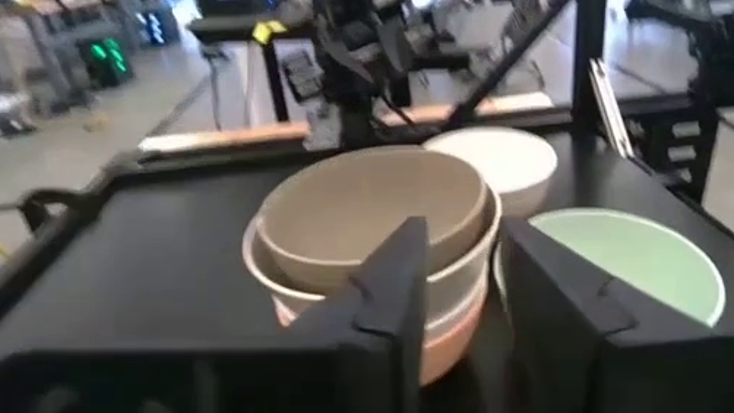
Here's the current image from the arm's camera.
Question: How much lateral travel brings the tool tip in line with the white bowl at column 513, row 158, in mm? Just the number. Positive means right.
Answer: +93

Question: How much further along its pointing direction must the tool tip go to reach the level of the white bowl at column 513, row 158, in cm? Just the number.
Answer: 41.2

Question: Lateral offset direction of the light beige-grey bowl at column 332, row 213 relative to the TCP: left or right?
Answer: left

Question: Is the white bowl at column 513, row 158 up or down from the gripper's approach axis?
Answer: down

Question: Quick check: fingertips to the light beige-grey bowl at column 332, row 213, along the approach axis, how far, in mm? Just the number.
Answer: 237

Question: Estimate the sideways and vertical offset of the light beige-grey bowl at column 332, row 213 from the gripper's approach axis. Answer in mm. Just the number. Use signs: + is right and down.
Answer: (-81, +111)

